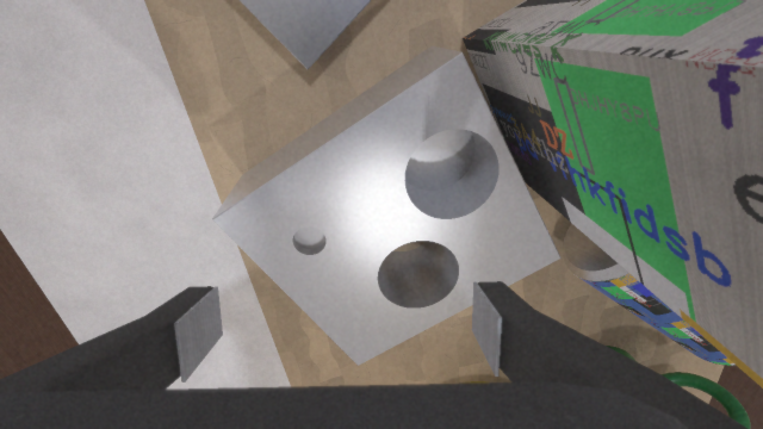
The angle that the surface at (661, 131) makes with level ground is 90°.
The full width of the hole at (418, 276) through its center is 4 cm.
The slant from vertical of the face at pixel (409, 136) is 90°.
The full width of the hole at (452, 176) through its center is 4 cm.
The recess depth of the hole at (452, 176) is 3 cm.
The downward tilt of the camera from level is 63°.
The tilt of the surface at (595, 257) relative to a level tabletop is 90°.
